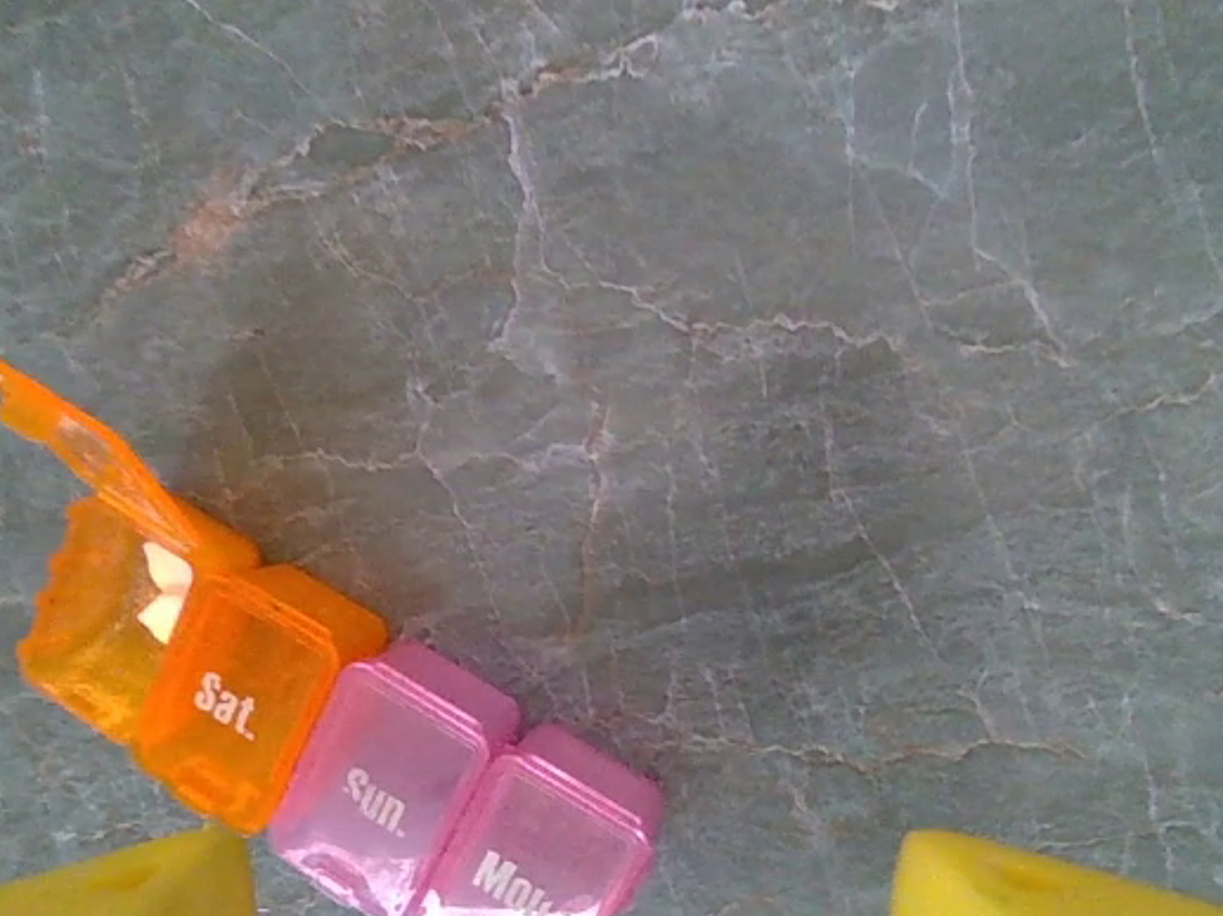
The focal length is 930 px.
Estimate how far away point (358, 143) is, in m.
0.163
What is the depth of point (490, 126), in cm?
15.6
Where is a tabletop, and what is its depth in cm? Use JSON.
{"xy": [869, 323], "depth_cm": 14.5}
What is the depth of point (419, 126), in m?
0.159
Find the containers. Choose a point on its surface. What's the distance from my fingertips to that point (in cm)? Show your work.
Where the fingertips would meet: at (573, 875), depth ~ 9.3 cm
Containers: at (334, 727), depth ~ 15.1 cm
Ahead = object depth - fingertip depth = 15.1 - 9.3 = 5.8 cm
Right of the fingertips ~ -3.9 cm
Down from the fingertips ~ -0.2 cm
Distance = sqrt(ahead**2 + right**2 + down**2) = sqrt(5.8**2 + (-3.9)**2 + (-0.2)**2) = 7.0 cm
